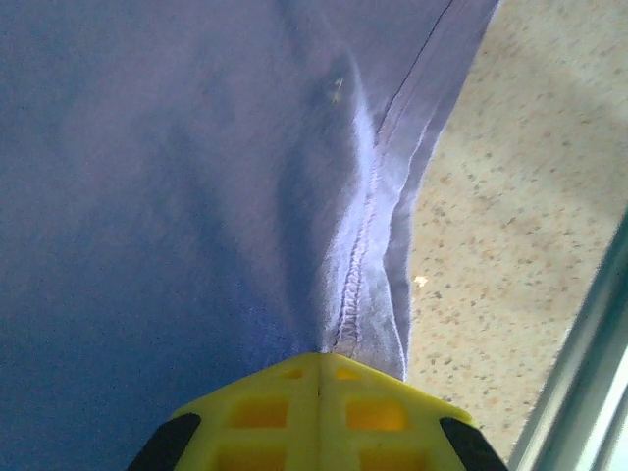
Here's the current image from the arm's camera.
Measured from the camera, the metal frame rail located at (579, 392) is 205 mm away.
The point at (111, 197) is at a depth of 143 mm.
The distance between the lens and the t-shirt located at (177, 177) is 151 mm.
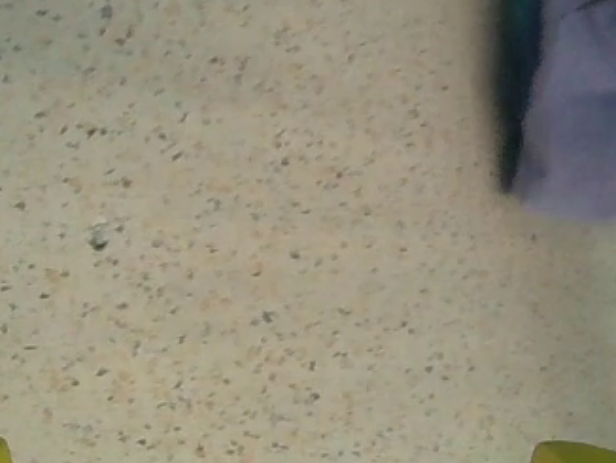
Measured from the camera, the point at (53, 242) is 210 mm away.
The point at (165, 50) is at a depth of 241 mm.
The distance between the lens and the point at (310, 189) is 283 mm.
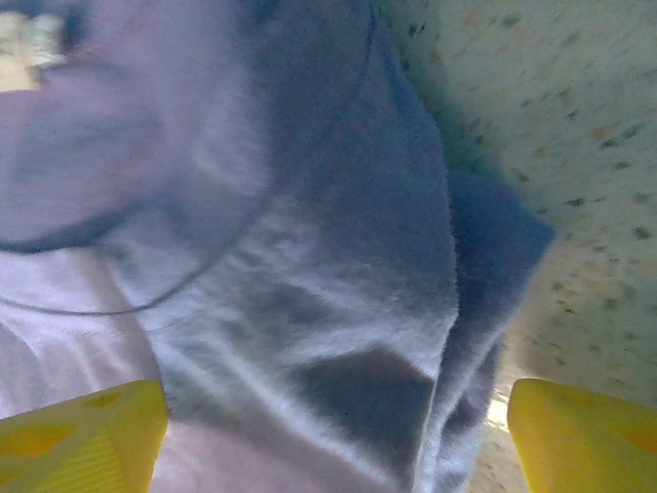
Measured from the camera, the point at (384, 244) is 85 mm away.
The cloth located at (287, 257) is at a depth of 89 mm.
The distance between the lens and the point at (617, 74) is 78 mm.
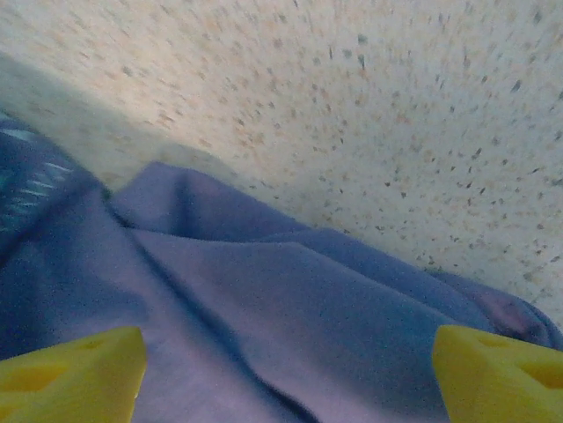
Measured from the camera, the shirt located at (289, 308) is 108 mm away.
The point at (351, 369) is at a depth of 103 mm.
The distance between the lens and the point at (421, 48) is 154 mm.
